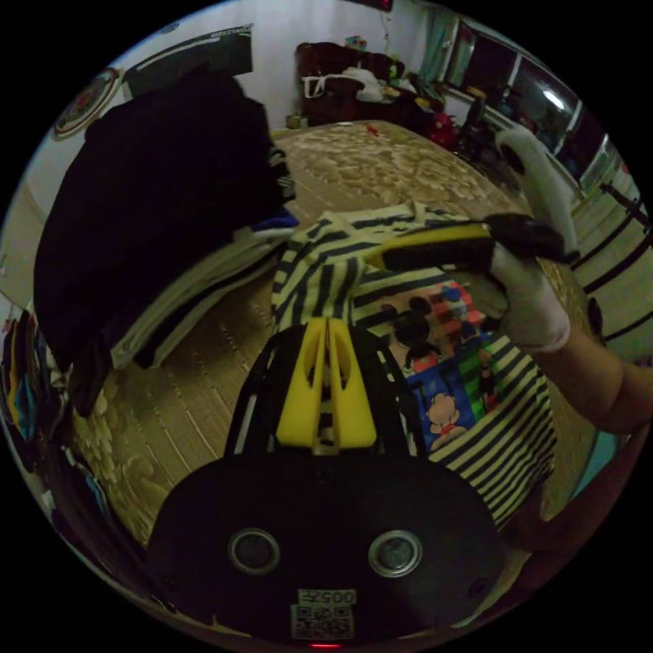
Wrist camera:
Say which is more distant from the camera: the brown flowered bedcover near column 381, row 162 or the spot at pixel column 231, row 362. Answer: The brown flowered bedcover near column 381, row 162.
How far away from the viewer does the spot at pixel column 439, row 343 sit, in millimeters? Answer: Around 298 mm.
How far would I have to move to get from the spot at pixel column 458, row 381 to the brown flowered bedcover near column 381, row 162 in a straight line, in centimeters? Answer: Around 68.0 cm.
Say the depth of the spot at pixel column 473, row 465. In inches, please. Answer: Around 9.2 in.
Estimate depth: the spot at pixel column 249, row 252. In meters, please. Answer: Around 0.242 m.
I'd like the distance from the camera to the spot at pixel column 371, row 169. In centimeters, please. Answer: Around 45.9 cm.
